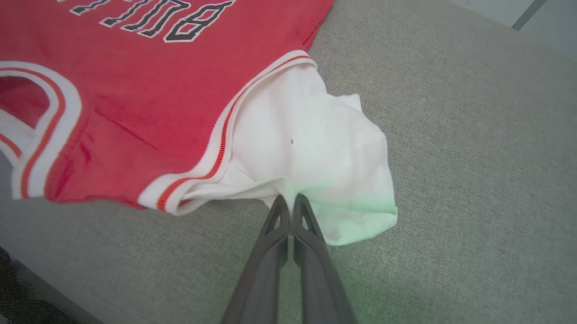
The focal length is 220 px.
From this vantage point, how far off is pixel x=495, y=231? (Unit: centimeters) 13.8cm
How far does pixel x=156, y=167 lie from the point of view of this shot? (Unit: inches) 5.0in
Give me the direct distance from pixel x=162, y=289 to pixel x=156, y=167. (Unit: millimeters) 68mm
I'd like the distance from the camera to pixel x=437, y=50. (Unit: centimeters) 20.8cm
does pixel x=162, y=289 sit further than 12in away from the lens no
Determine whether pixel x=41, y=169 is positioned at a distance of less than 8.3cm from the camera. no
